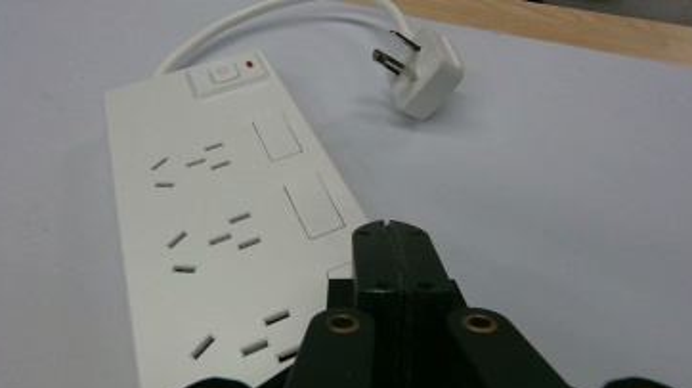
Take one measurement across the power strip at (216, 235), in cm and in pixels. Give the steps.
Physical size ≈ 8.7 cm
Opposite edges: (122, 247), (363, 217)
Apparent size = sqrt((363 - 122)^2 + (247 - 217)^2) = 243 px
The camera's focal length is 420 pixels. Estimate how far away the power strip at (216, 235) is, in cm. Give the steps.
Distance = focal length * physical size / apparent size = 420 * 8.7 / 243 = 15.0 cm
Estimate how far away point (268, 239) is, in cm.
14.5
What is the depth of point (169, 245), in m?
0.146
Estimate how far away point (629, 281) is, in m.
0.153
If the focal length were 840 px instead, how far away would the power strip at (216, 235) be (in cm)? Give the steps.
Distance = focal length * physical size / apparent size = 840 * 8.7 / 243 = 30.1 cm
